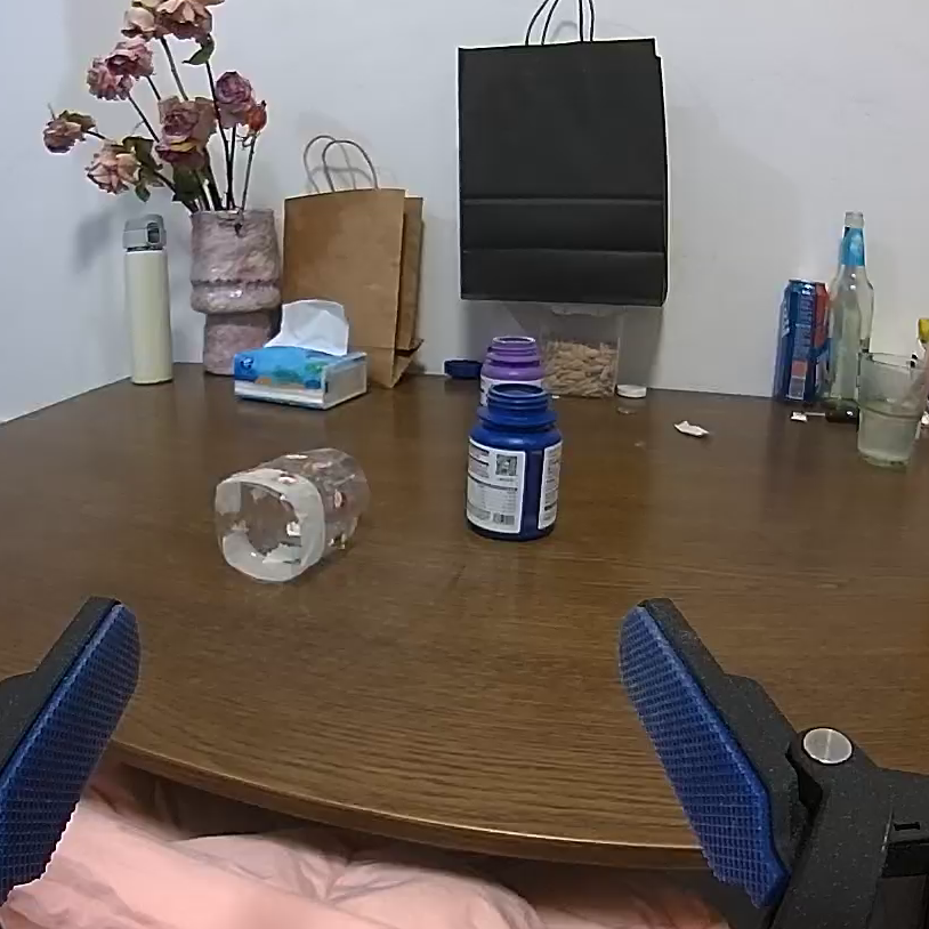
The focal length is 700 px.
the black bag at (x=564, y=152) depth value ... 30.2 inches
the blue bottle grip opening ... 2.4 inches
the blue bottle at (x=514, y=451) / the purple-lidded jar at (x=514, y=358) distance ... 9.0 inches
the blue bottle span ... 4.0 inches
